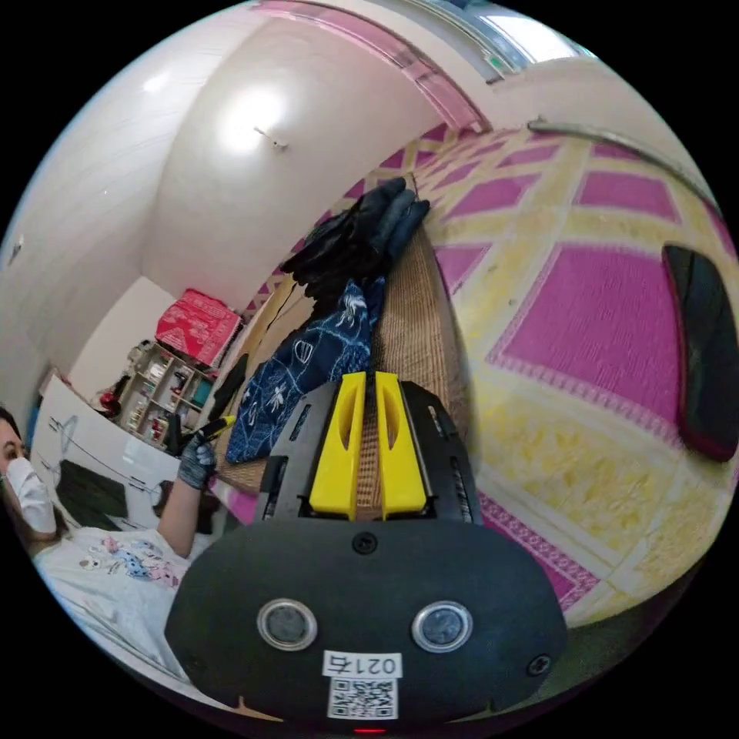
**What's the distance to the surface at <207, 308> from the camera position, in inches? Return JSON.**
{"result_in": 101.5}

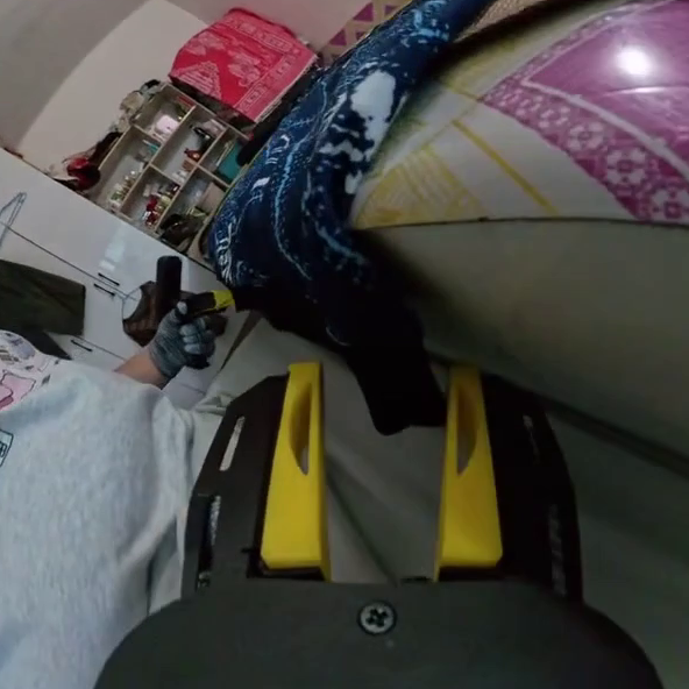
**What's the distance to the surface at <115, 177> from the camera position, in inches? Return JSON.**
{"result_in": 93.4}

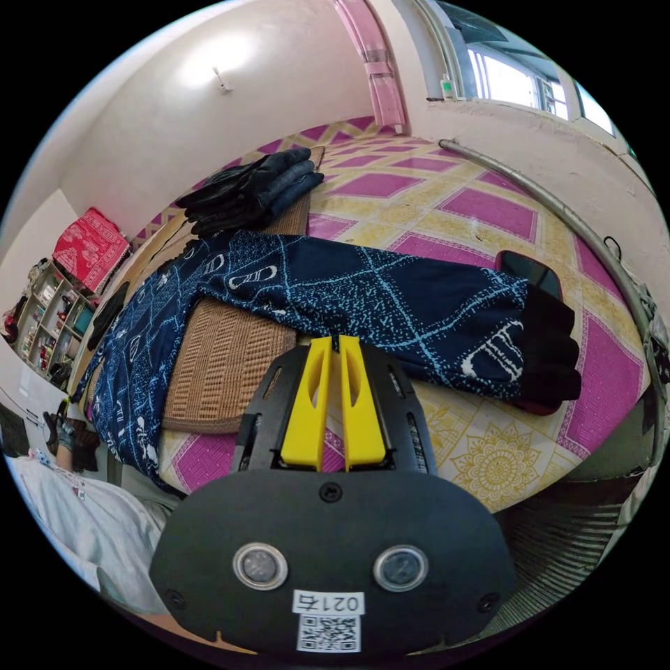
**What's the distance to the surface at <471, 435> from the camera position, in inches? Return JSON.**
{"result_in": 6.0}

